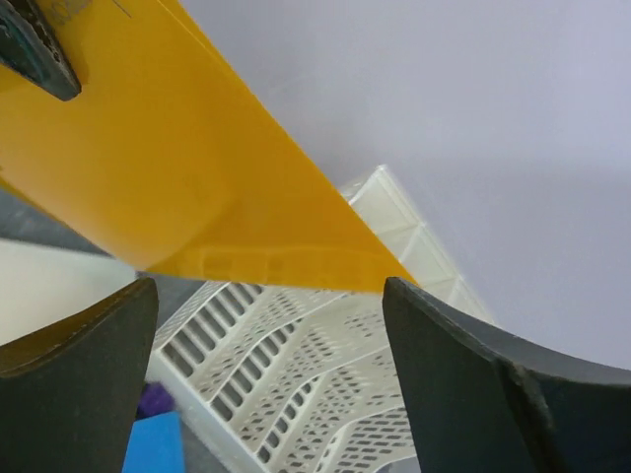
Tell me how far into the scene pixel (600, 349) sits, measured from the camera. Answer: 0.622 m
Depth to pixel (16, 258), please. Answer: 0.403 m
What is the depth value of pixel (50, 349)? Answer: 0.079 m
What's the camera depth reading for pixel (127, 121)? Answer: 0.179 m
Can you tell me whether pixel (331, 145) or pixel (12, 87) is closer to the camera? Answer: pixel (12, 87)
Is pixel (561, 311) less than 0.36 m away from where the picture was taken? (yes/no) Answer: no
